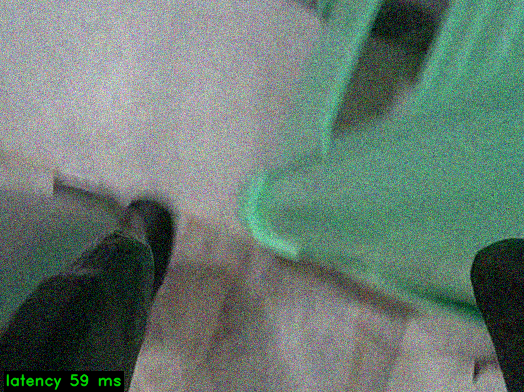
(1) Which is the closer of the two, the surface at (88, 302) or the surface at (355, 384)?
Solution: The surface at (88, 302).
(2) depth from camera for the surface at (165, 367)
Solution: 61.4 cm.
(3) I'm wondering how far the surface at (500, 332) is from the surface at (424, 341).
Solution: 60.7 cm.
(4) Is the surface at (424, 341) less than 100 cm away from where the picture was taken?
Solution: Yes.
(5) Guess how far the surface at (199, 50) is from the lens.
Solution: 60.5 cm.
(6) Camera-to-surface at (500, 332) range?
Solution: 9.1 cm.
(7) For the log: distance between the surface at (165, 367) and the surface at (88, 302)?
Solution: 58.6 cm.
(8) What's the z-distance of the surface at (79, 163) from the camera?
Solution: 59.7 cm.
